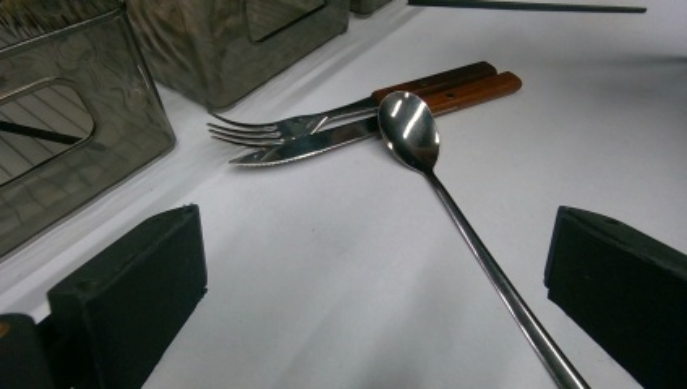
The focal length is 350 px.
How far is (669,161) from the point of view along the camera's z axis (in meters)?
0.215

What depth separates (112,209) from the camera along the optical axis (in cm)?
17.2

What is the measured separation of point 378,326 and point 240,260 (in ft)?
0.220

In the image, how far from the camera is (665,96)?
0.854ft

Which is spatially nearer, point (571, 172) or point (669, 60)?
point (571, 172)

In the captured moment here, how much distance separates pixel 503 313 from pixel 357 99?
15.6 cm

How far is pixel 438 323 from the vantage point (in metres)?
0.145

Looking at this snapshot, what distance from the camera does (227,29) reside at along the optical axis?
193mm

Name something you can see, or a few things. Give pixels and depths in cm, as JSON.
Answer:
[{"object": "knife", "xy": [357, 130], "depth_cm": 20.9}, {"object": "fork", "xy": [324, 122], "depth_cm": 21.5}, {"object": "long-handled spoon", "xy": [478, 243], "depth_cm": 16.9}]

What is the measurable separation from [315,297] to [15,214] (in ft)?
0.430

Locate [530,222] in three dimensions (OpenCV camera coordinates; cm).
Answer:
(9.6, 1.5, 18.0)

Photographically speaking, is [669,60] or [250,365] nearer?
[250,365]

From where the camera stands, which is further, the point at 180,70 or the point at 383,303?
the point at 180,70

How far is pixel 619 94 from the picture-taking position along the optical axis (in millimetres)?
258

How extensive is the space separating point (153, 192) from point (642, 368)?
0.194 meters

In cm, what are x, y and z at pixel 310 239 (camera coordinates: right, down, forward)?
(-1.6, 2.1, 16.7)

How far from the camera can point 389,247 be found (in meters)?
0.167

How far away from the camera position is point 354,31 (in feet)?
0.977
